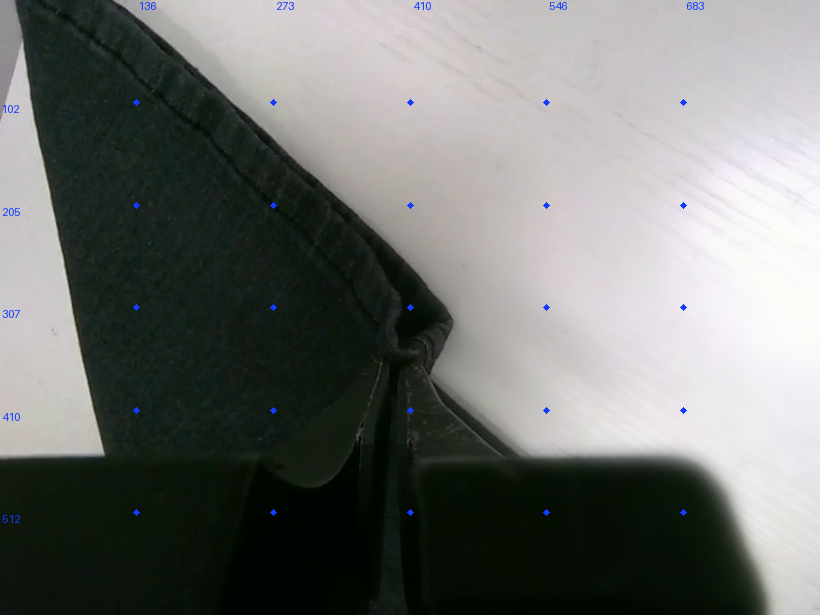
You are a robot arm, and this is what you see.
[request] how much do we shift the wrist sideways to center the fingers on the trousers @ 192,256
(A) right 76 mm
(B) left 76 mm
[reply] B
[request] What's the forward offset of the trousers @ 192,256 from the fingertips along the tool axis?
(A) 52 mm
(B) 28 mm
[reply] A
